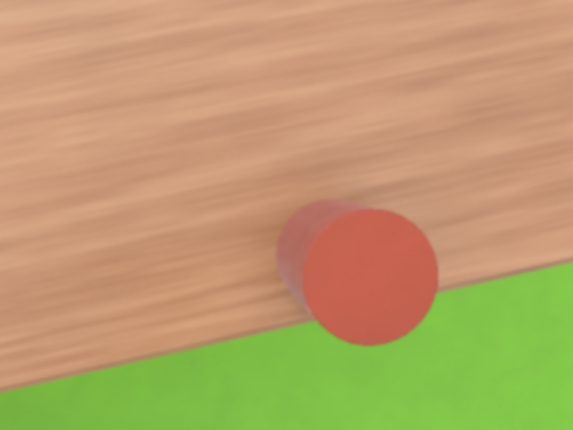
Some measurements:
### Range to the cylinder seen at (x=358, y=271)?
about 23.0 cm

### how far away is pixel (x=570, y=91) from the camera in this shot
about 29.7 cm

### How far away from the viewer does pixel (x=333, y=83) sit?
about 29.0 cm

### So how far away from us is pixel (x=506, y=152) in this picture?
about 29.6 cm

